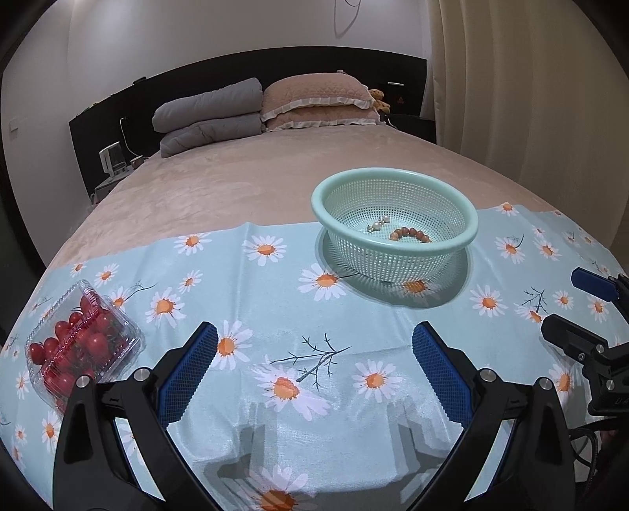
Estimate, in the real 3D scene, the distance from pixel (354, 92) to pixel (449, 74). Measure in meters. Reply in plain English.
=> Pixel (354, 92) and pixel (449, 74) are 0.714 m apart.
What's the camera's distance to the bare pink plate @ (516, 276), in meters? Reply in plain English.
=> I can't find the bare pink plate in this picture.
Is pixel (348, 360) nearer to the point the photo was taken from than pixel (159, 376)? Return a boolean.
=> false
